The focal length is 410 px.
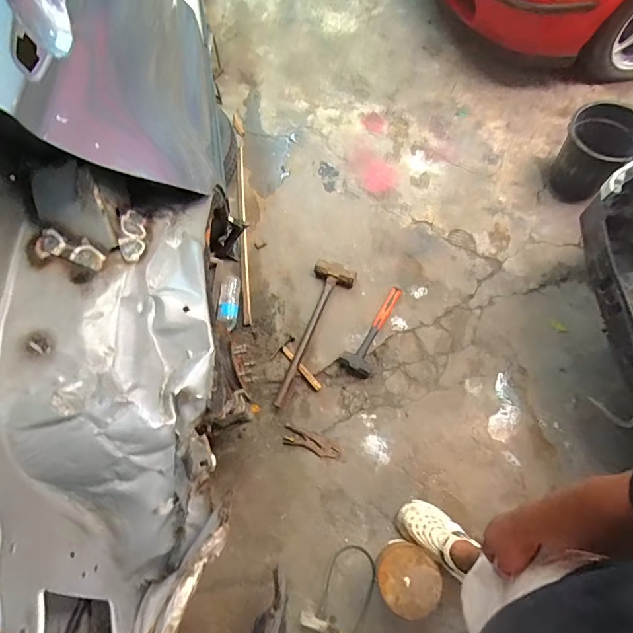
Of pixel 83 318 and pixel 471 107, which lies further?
pixel 471 107

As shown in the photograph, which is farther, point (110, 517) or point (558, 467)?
point (558, 467)

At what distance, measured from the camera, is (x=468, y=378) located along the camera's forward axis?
145.8 centimetres

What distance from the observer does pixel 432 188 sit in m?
1.742

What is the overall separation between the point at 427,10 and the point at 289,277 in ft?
4.314

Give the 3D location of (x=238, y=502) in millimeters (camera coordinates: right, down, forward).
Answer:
(-250, 599, 1305)

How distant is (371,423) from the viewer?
55.38 inches

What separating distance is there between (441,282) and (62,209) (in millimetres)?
1327

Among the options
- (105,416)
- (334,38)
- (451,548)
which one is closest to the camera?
(105,416)

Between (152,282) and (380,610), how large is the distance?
114.2 cm

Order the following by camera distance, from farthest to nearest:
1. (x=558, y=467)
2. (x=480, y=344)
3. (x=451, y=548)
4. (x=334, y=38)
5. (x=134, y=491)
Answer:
(x=334, y=38)
(x=480, y=344)
(x=558, y=467)
(x=451, y=548)
(x=134, y=491)

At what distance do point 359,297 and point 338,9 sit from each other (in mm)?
1396

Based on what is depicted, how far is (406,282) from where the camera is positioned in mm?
1601

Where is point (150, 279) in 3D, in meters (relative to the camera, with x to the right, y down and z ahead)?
(-0.265, -0.058, 0.646)

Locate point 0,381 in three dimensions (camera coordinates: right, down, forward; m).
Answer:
(-0.401, 0.083, 0.515)

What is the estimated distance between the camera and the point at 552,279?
5.245ft

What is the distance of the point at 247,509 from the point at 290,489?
0.148 meters

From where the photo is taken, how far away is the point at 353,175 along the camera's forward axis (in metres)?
1.768

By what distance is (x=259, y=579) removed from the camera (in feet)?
3.981

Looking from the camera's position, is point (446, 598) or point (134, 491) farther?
point (446, 598)

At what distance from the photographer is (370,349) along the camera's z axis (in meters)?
1.510

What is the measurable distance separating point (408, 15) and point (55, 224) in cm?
190.3

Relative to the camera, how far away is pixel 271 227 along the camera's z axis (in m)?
1.665
